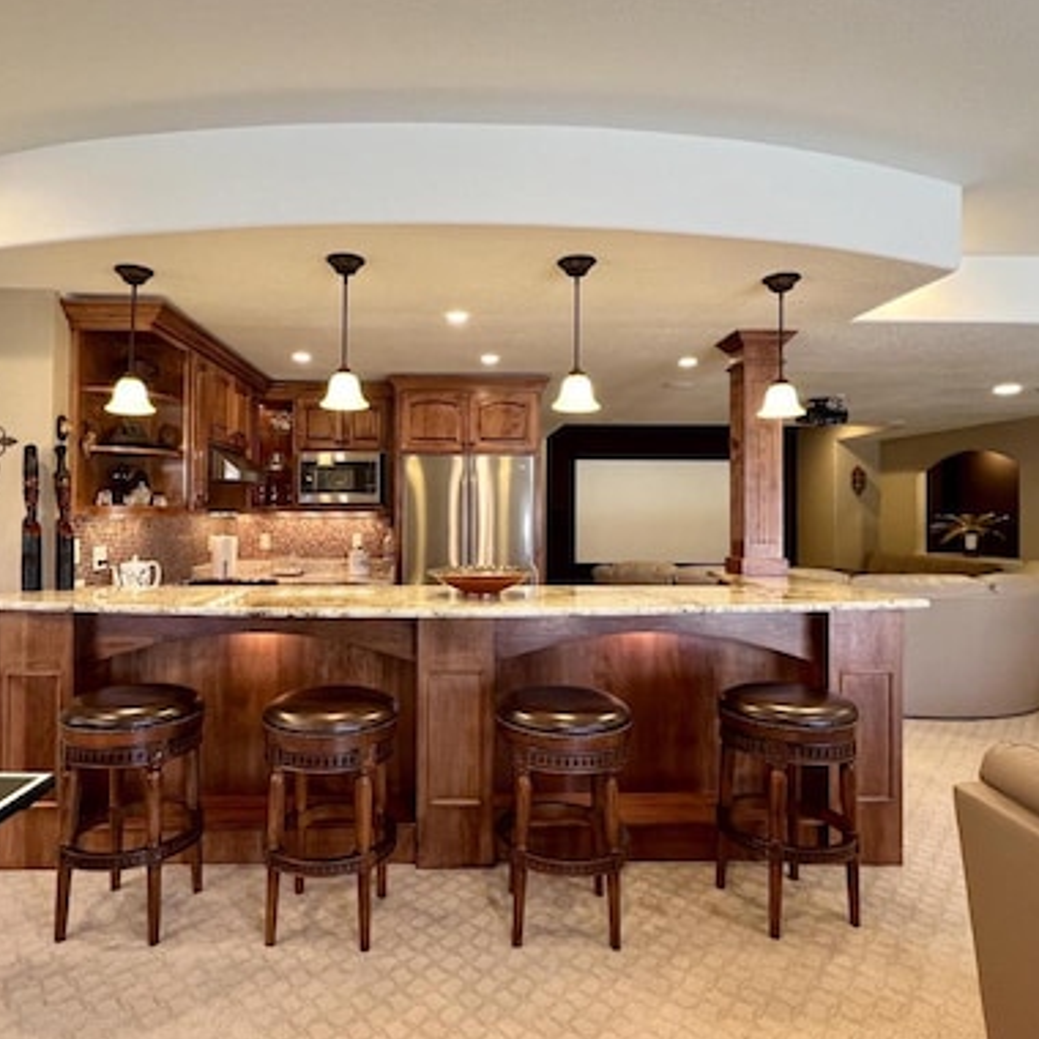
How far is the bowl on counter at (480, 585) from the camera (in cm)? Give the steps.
Edge pixels: (432, 579), (528, 581)
Actual span ~ 36.7 cm
Span in pixels = sqrt((528 - 432)**2 + (581 - 579)**2) = 96 px
Focal length ~ 770 px
Depth = focal length * actual span / span in pixels = 770 * 36.7 / 96 = 294.4 cm
